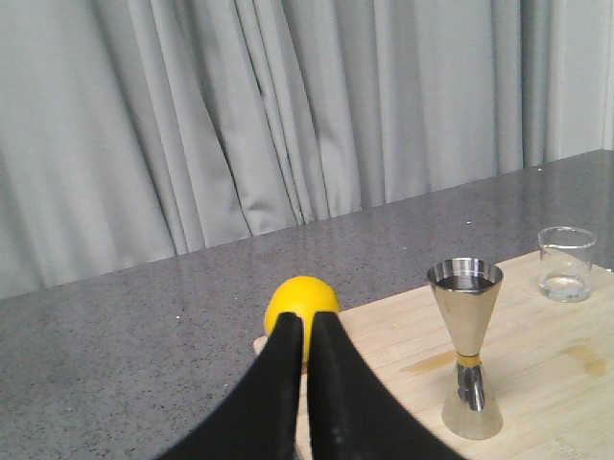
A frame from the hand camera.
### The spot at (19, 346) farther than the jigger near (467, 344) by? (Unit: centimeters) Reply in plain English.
I'd say 24.9 cm.

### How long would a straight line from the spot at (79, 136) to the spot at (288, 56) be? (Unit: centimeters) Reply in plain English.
Estimated: 32.3 cm.

